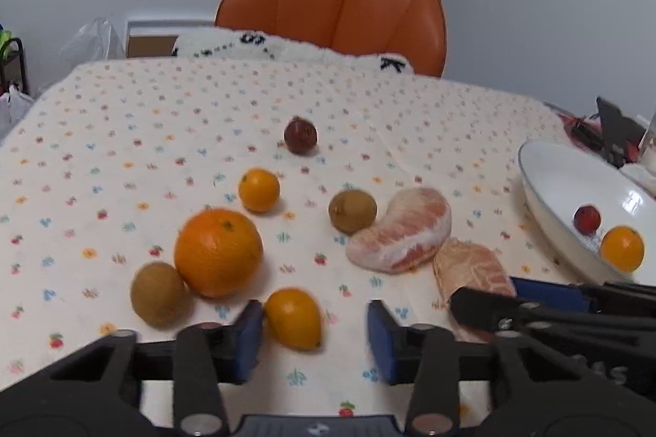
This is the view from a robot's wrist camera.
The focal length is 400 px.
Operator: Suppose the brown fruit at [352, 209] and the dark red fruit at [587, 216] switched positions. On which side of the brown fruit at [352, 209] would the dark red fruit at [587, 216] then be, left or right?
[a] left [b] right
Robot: a
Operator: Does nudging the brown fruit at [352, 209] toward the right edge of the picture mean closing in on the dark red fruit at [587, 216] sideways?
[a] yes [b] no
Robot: a
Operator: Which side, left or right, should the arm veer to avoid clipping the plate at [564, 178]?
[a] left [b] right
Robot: a
